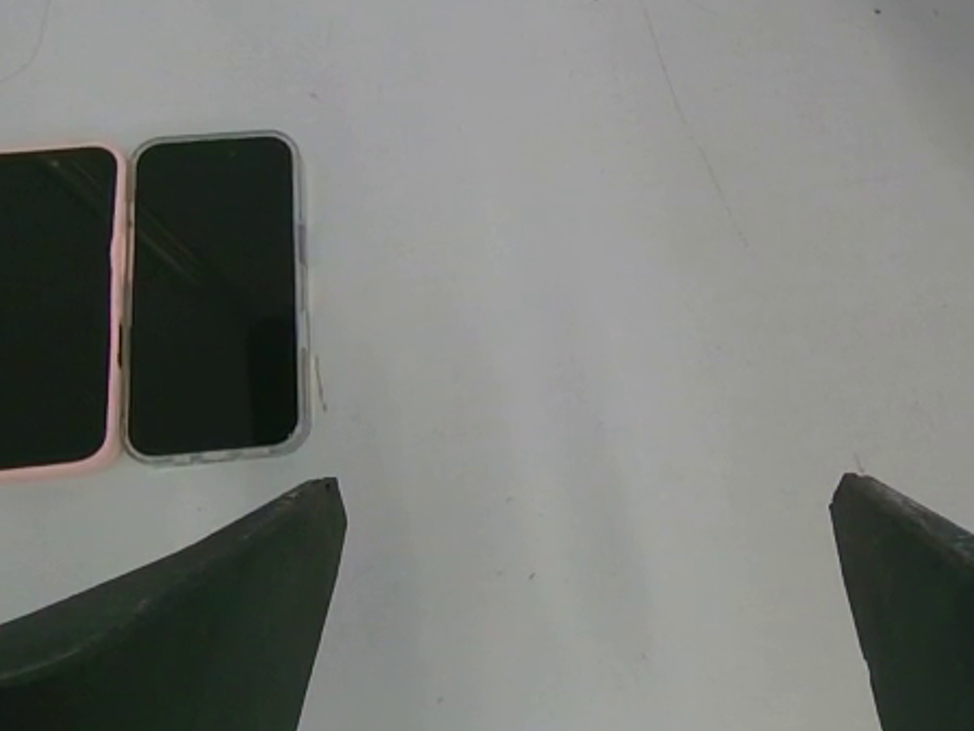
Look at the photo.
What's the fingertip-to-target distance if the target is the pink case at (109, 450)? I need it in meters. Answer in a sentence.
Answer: The Euclidean distance from the gripper fingertips to the pink case is 0.275 meters.
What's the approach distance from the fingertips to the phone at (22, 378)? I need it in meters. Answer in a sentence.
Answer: The gripper's remaining advance to be level with the phone at (22, 378) is 0.142 meters.
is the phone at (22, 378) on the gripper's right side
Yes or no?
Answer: no
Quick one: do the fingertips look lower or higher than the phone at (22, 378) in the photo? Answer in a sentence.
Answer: The fingertips are lower in the photo.
